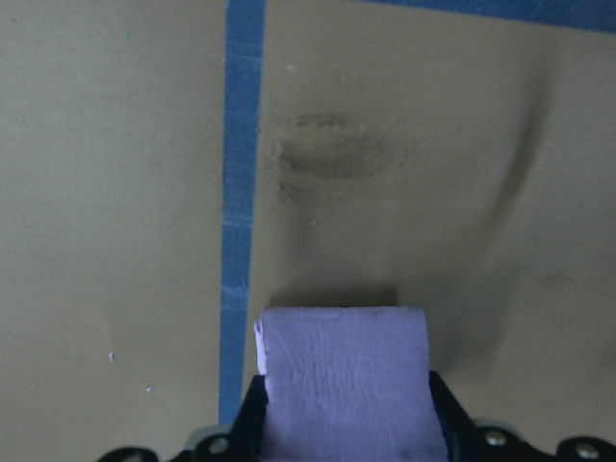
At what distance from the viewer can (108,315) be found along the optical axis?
0.167 meters

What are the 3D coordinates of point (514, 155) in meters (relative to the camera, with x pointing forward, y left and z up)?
(0.138, -0.063, 0.023)

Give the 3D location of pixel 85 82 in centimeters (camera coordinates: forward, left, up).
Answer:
(12.0, 6.2, 4.0)

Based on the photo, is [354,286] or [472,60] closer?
[472,60]

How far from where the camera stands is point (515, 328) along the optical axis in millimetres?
181

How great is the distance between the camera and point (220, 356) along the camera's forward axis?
18.1 cm

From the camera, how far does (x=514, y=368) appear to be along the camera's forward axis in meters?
0.194

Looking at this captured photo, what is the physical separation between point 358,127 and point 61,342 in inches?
5.51

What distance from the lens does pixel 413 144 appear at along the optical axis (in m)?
0.135

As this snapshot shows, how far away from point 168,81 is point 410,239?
3.59 inches

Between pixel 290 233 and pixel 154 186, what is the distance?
0.046m

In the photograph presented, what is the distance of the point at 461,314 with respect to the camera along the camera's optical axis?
0.573ft

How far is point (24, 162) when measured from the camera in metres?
0.132

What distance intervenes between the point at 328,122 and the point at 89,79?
0.067 meters

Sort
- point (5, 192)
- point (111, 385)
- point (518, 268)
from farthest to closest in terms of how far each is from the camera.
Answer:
point (111, 385), point (518, 268), point (5, 192)

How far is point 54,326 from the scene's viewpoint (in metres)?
0.168

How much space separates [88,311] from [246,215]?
7.4cm

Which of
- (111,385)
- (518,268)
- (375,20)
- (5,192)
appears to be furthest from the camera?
(111,385)

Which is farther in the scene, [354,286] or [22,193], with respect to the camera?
[354,286]

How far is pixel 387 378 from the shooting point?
0.462 feet

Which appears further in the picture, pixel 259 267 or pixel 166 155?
pixel 259 267

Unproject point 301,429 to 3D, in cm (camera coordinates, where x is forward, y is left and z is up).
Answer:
(13.3, 0.3, -6.0)

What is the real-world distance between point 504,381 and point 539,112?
124 millimetres
